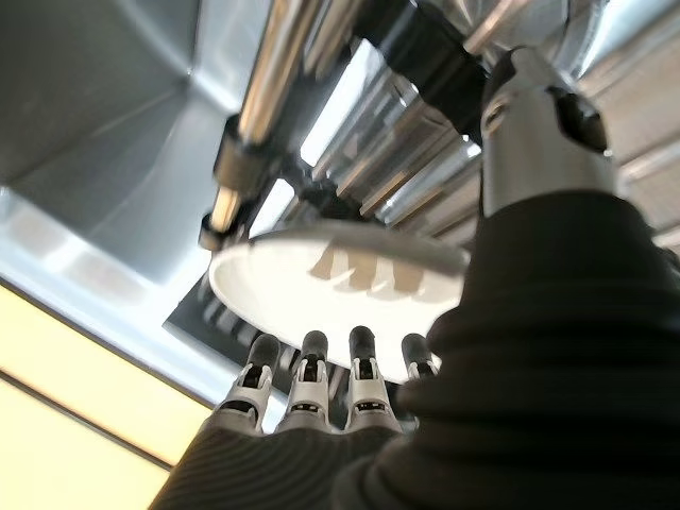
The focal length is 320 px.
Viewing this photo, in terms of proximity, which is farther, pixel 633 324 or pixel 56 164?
pixel 56 164

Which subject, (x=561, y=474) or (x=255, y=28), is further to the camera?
(x=255, y=28)

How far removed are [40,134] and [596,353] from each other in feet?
0.866

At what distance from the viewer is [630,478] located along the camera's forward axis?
34 mm

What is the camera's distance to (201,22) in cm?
25.4

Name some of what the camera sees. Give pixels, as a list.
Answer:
- plate (318, 272)

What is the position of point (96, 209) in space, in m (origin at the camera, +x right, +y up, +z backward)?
(-0.150, 0.031, -0.208)

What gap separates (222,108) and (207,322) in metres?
0.167

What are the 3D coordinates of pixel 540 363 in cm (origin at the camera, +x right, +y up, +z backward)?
(2.7, -1.4, -4.3)

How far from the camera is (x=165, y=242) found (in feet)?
0.717

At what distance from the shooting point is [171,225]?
0.222 meters

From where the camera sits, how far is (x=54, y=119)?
0.628ft

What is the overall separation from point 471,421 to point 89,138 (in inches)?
10.46

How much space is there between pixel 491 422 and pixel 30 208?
260mm

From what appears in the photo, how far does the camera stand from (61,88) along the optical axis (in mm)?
186

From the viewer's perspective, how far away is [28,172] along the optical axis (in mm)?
195

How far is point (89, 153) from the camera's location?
213mm
